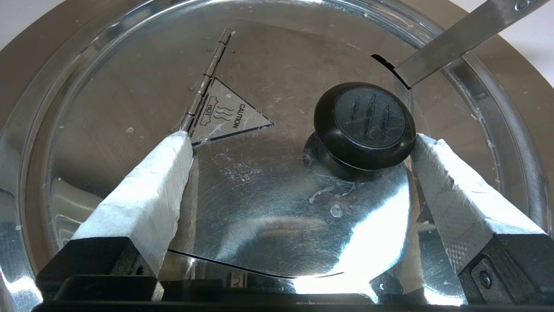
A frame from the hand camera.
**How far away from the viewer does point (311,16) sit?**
Looks like 6.8 in.

